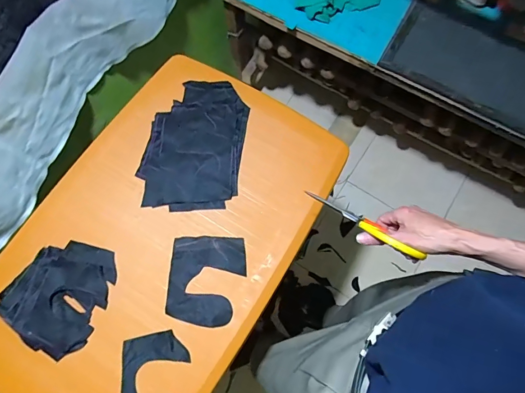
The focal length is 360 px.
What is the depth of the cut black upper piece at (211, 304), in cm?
67.8
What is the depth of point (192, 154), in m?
0.760
